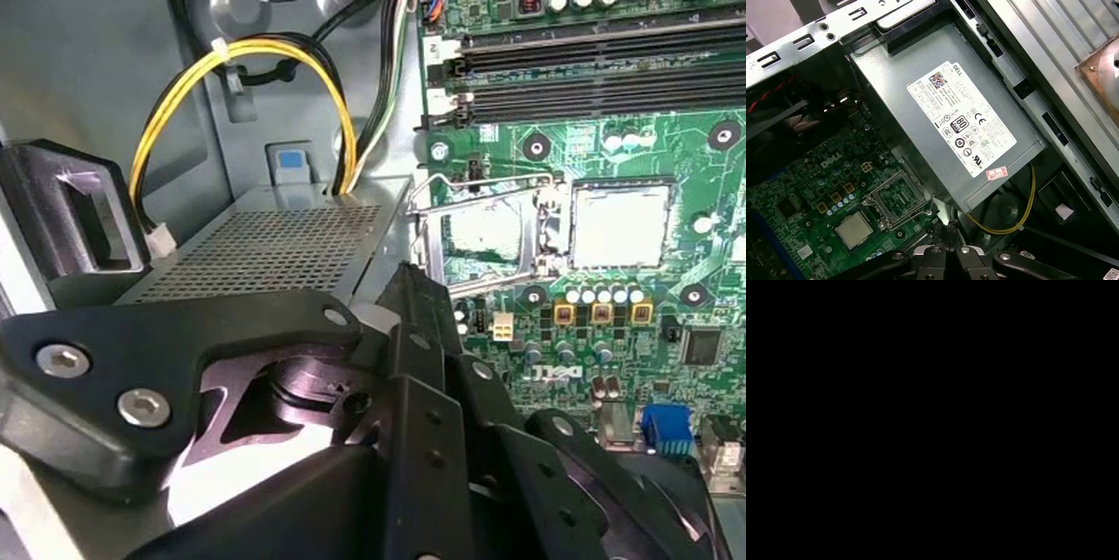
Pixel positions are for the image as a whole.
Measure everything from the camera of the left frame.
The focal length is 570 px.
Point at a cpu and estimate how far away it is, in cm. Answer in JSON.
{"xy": [621, 223], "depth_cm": 25.5}
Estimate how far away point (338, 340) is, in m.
0.111
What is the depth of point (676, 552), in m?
0.097
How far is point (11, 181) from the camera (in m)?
0.145
